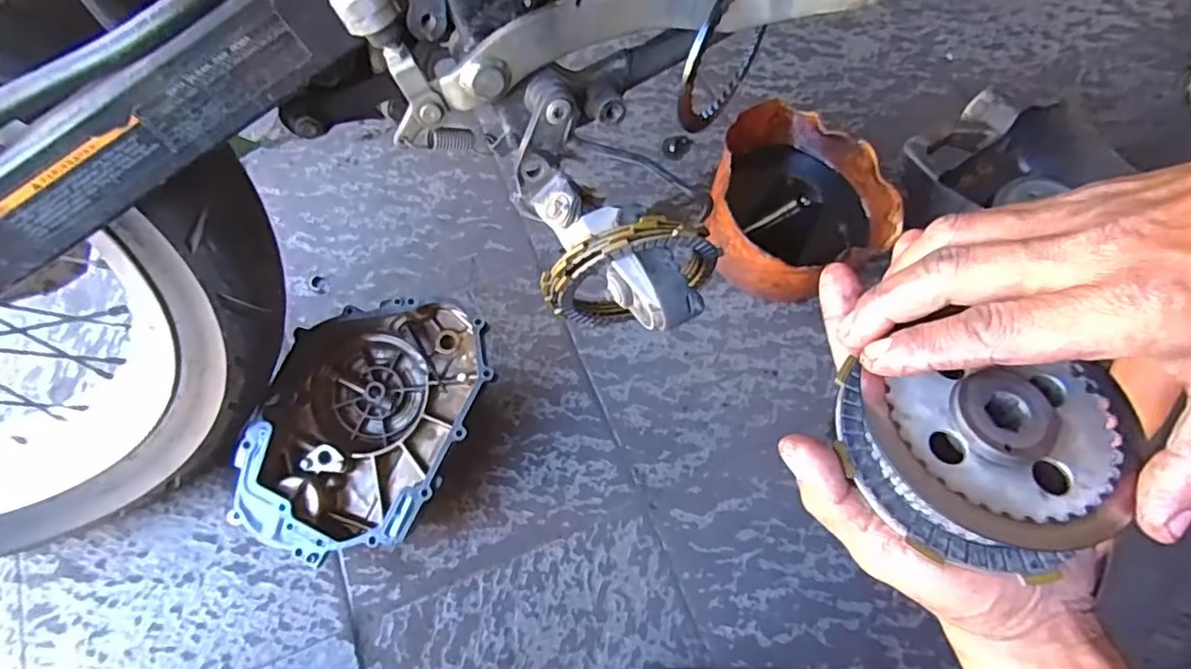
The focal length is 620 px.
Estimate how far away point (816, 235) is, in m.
0.62
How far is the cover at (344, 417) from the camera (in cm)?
61.3
